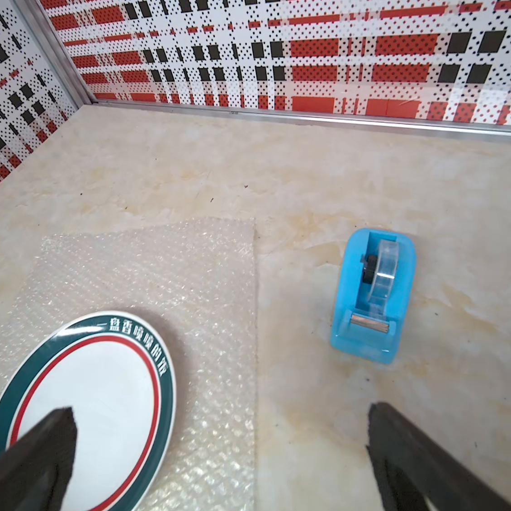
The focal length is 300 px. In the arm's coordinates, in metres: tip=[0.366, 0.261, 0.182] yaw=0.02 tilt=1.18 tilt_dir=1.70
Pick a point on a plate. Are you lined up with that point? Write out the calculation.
Plate: at (101, 368)
Where the gripper would land if it went straight down: (269, 493)
Error right in the picture ≈ -0.159 m
Error up in the picture ≈ 0.096 m
Picture right, in the arm's axes = (cos(yaw), sin(yaw)) = (cos(0.02), sin(0.02)) = (1.000, 0.020)
Picture up, in the arm's axes = (-sin(yaw), cos(yaw)) = (-0.020, 1.000)
Move = error right × picture right + error up × picture up = -0.159 × (1.000, 0.020) + 0.096 × (-0.020, 1.000) = (-0.161, 0.093) m
New position = tip + move = (0.366, 0.261) + (-0.161, 0.093) = (0.205, 0.354) m
Length of the move = √((-0.161)² + 0.093²) = 0.186 m
Lined up (within 0.02 m)? 0.186 ≥ 0.02, so no
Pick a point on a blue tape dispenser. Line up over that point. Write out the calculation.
Blue tape dispenser: at (378, 270)
Where the gripper would land if it went straight down: (269, 493)
Error right in the picture ≈ 0.106 m
Error up in the picture ≈ 0.132 m
Picture right, in the arm's axes = (cos(yaw), sin(yaw)) = (cos(0.02), sin(0.02)) = (1.000, 0.020)
Picture up, in the arm's axes = (-sin(yaw), cos(yaw)) = (-0.020, 1.000)
Move = error right × picture right + error up × picture up = 0.106 × (1.000, 0.020) + 0.132 × (-0.020, 1.000) = (0.103, 0.134) m
New position = tip + move = (0.366, 0.261) + (0.103, 0.134) = (0.469, 0.395) m
Length of the move = √(0.103² + 0.134²) = 0.169 m
Already lined up (within 0.02 m)? 0.169 ≥ 0.02, so no
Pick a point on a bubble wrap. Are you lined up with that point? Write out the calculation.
Bubble wrap: at (176, 274)
Where the gripper would land if it went straight down: (269, 493)
Error right in the picture ≈ -0.088 m
Error up in the picture ≈ 0.197 m
Picture right, in the arm's axes = (cos(yaw), sin(yaw)) = (cos(0.02), sin(0.02)) = (1.000, 0.020)
Picture up, in the arm's axes = (-sin(yaw), cos(yaw)) = (-0.020, 1.000)
Move = error right × picture right + error up × picture up = -0.088 × (1.000, 0.020) + 0.197 × (-0.020, 1.000) = (-0.092, 0.195) m
New position = tip + move = (0.366, 0.261) + (-0.092, 0.195) = (0.274, 0.456) m
Length of the move = √((-0.092)² + 0.195²) = 0.216 m
Lined up (within 0.02 m)? 0.216 ≥ 0.02, so no
